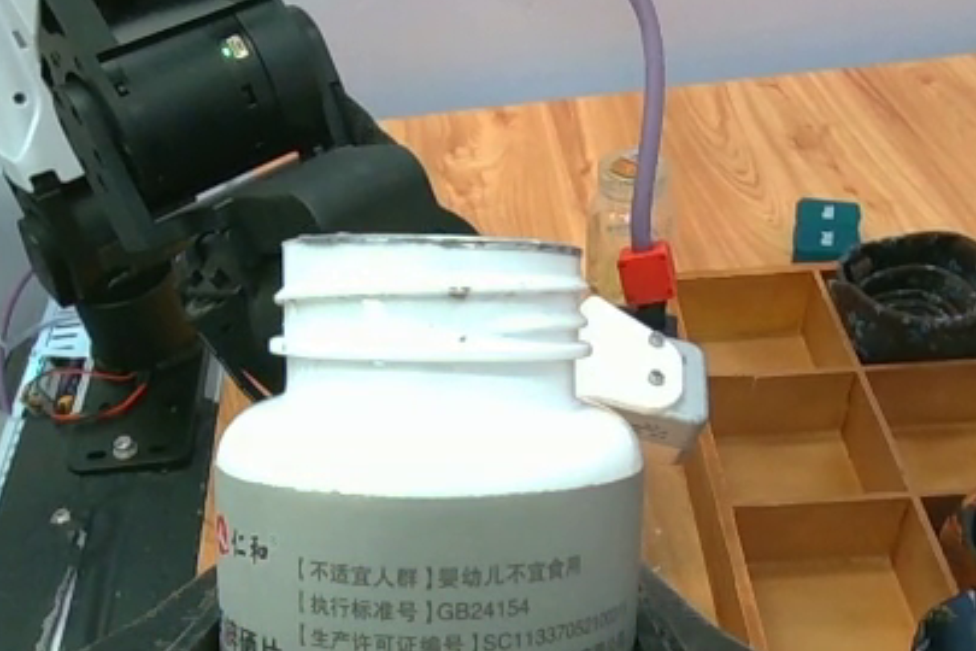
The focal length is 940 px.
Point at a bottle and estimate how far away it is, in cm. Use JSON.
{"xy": [427, 531], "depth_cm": 8.8}
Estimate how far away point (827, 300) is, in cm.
50.9
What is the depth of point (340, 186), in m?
0.241
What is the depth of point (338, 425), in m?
0.092
